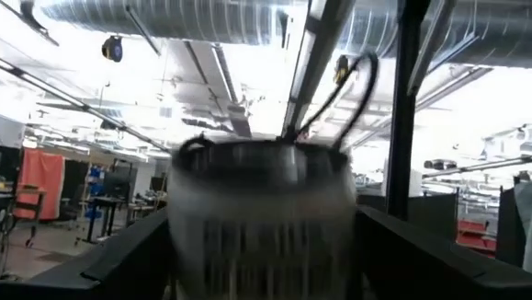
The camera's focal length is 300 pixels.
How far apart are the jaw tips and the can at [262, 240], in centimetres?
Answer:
3.0 cm
